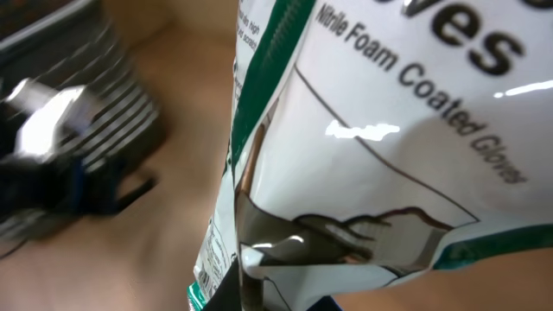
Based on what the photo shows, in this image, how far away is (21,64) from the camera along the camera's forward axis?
1.086ft

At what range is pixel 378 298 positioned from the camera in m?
0.358

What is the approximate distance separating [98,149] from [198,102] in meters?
0.221

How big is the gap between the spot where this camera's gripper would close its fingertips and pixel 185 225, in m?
0.397

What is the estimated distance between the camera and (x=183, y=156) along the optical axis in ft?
1.758

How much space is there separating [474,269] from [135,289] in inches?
18.54

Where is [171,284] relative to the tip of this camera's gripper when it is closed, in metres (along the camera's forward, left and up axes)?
(0.312, 0.149, -0.155)

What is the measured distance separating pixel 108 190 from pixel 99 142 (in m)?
0.237

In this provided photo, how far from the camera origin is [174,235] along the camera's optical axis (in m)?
0.450

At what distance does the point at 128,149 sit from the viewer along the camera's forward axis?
52.3 centimetres

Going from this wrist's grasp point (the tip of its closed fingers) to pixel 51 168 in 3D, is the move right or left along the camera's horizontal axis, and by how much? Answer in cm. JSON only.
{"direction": "left", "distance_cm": 21.3}

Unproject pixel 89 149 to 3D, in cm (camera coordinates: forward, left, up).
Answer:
(45.8, 30.4, 1.0)

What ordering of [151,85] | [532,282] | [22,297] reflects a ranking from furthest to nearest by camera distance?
[151,85], [22,297], [532,282]

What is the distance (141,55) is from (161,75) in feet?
0.404

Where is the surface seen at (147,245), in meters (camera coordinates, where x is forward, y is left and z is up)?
(0.446, 0.202, -0.146)

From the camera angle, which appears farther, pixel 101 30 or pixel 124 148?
pixel 124 148

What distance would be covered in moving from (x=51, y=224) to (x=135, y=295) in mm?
215

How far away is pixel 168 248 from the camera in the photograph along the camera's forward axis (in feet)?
1.441

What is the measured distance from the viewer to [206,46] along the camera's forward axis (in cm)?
72.5

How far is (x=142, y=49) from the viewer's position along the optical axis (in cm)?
76.5

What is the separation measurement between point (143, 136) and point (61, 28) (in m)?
0.227

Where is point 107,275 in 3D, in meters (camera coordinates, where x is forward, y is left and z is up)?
(0.430, 0.257, -0.186)

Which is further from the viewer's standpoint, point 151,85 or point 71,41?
point 151,85

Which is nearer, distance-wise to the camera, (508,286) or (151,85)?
(508,286)

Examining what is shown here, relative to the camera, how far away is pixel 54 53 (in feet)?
1.157

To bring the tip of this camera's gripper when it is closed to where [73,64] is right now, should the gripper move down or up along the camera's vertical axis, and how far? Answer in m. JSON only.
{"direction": "up", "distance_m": 0.157}

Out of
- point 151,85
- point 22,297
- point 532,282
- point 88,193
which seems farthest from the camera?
point 151,85
